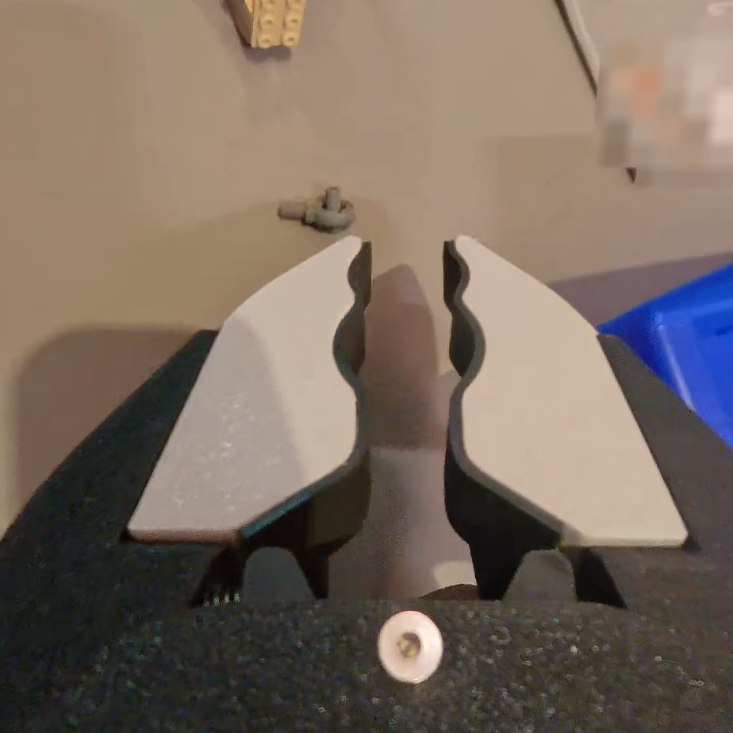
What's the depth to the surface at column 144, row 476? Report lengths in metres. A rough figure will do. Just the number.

0.07

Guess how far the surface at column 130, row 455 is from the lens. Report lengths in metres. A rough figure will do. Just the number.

0.08

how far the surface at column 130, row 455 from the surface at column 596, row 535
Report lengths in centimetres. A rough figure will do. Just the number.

6

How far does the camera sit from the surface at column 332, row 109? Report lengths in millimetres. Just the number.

174

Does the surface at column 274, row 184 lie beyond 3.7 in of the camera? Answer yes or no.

Yes.

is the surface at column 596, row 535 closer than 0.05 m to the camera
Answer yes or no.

No.

